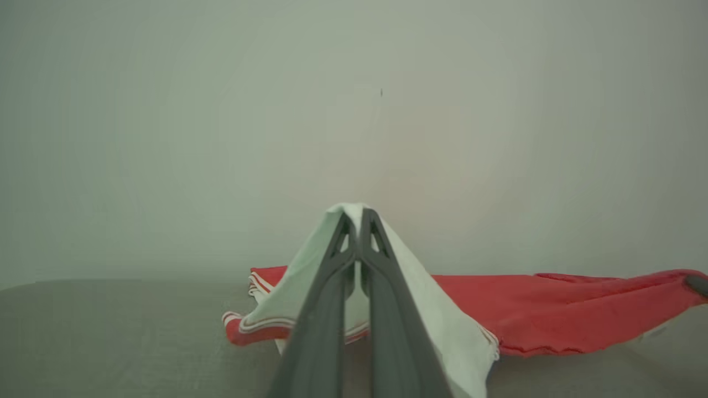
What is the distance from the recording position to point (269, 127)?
39.9 centimetres

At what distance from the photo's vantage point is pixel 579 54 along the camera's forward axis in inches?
17.18

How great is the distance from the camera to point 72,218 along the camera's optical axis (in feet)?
1.30

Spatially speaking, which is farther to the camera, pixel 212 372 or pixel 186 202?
pixel 186 202

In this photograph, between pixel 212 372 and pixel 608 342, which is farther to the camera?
pixel 608 342

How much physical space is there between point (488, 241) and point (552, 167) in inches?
6.96

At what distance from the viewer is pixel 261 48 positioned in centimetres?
37.0

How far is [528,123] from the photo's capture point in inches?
17.81

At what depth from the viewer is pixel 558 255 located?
54.4 cm

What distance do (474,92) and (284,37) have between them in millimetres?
296

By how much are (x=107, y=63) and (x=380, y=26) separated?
0.38 metres

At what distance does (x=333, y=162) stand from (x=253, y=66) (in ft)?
0.58

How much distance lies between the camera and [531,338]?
282mm

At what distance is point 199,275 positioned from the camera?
1.470 ft

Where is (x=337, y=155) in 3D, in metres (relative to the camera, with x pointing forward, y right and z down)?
(0.423, -0.025, -0.056)

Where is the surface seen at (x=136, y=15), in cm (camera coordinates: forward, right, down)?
(34.0, -28.3, -23.1)

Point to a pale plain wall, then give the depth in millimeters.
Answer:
[354,110], 407 millimeters

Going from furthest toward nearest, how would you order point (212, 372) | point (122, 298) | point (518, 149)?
point (518, 149), point (122, 298), point (212, 372)
